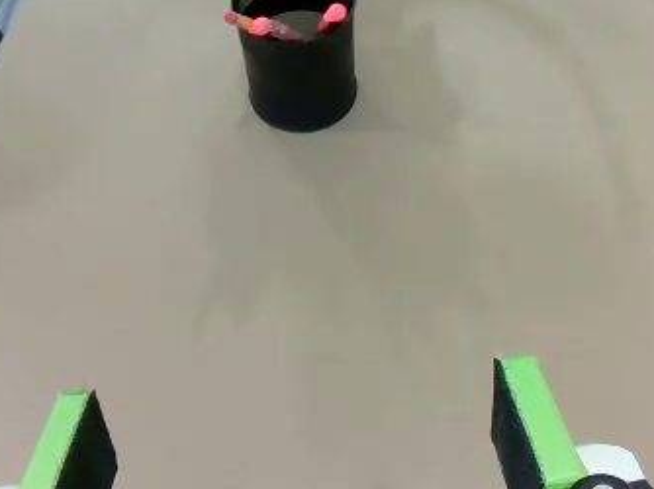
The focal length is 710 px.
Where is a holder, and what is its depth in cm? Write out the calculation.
Pixel: (296, 71)
Edge pixels: (242, 44), (353, 41)
Size in pixels = √((353 − 242)² + (44 − 41)²) = 111 px
True size ≈ 7.3 cm
Distance from the camera = focal length × true size ÷ size in pixels = 710 × 7.3 ÷ 111 = 46.7 cm
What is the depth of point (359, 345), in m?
0.44
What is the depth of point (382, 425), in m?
0.41
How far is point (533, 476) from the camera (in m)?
0.11
